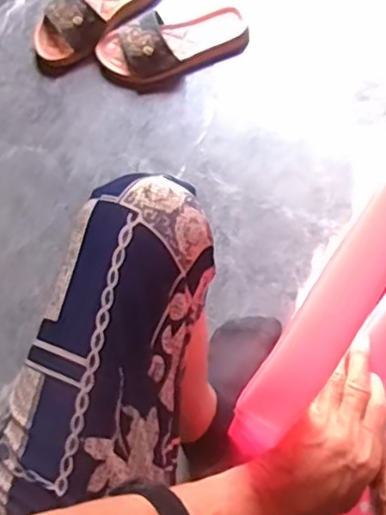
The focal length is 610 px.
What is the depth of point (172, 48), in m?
0.868
